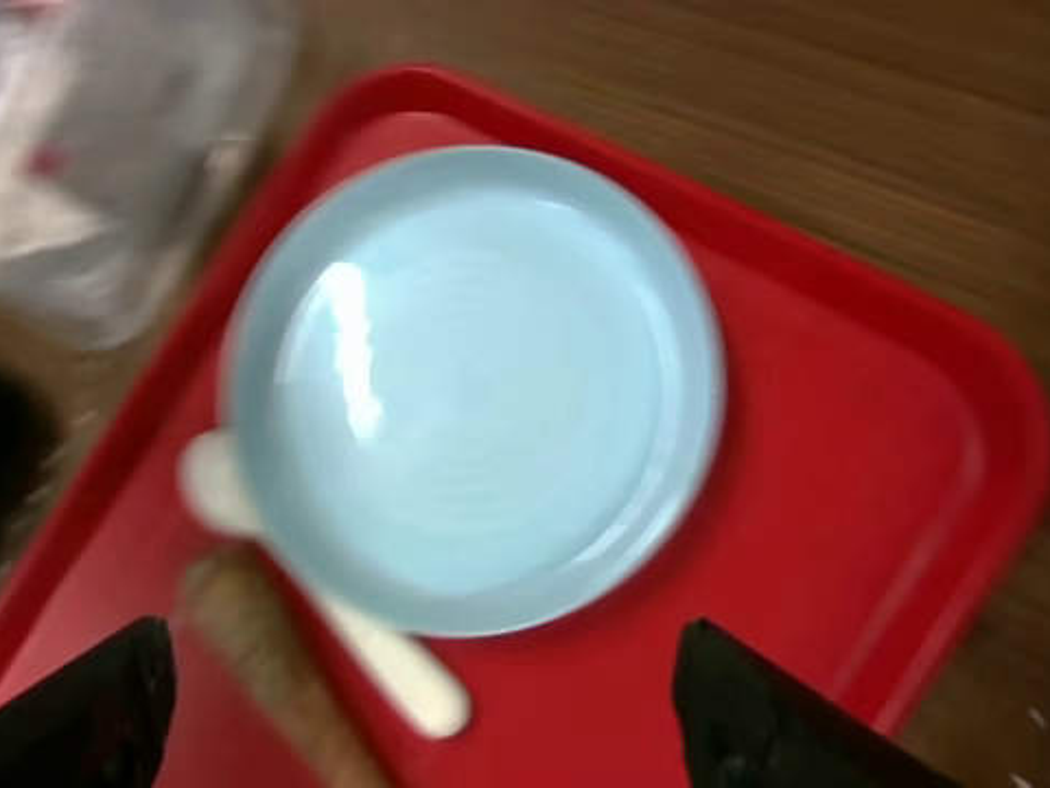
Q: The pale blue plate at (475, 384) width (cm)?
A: around 18.7 cm
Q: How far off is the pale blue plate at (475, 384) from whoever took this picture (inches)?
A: around 11.1 in
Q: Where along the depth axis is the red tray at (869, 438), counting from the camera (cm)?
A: around 24.6 cm
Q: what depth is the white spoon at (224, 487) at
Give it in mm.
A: around 297 mm
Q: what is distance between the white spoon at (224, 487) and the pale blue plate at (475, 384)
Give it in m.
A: around 0.114 m
